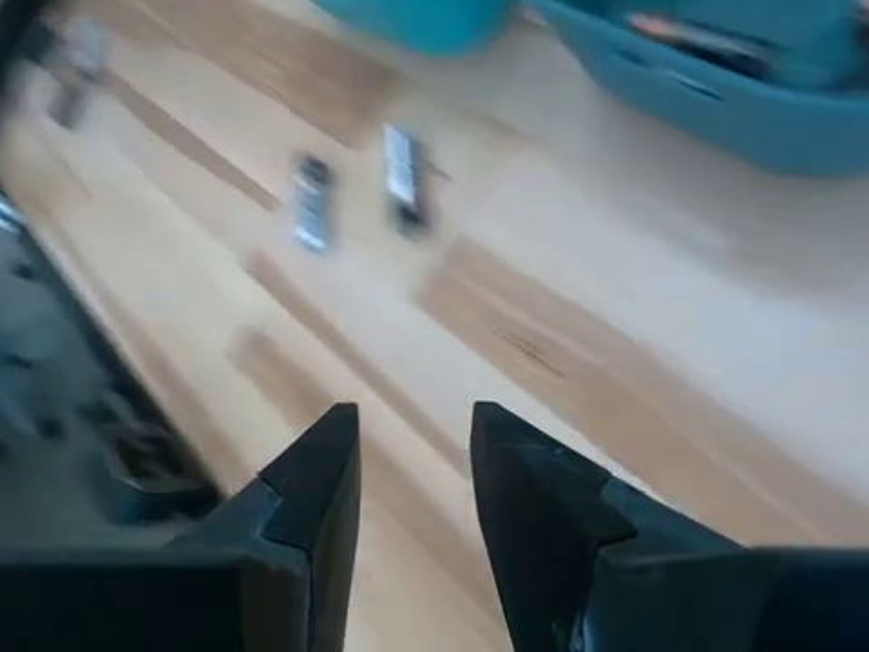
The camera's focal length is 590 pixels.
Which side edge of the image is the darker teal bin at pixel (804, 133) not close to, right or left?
Left
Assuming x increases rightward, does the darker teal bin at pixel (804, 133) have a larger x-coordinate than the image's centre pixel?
Yes
